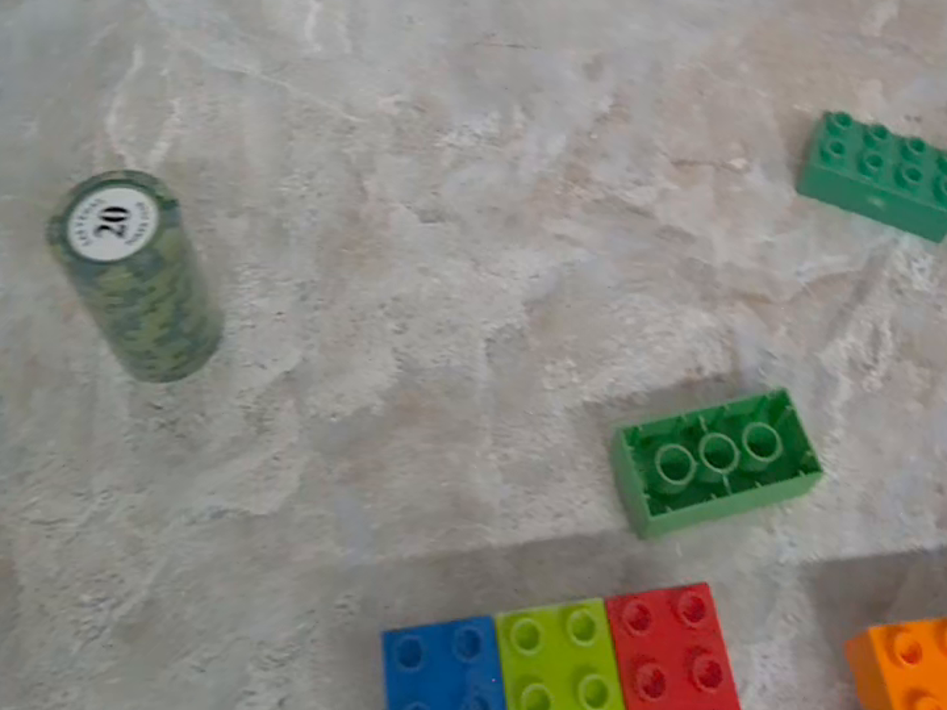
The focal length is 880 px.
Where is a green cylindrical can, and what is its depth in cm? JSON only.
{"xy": [133, 271], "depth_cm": 26.5}
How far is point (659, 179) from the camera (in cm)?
37.6
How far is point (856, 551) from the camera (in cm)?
29.6
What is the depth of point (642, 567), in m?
0.289
